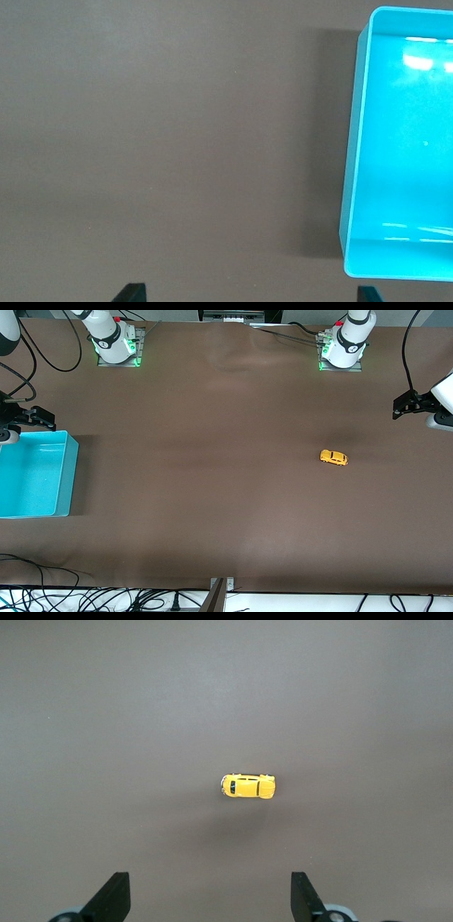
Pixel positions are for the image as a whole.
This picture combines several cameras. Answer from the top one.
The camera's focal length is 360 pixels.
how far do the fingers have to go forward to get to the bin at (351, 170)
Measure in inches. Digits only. 11.4
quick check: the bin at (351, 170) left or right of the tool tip right
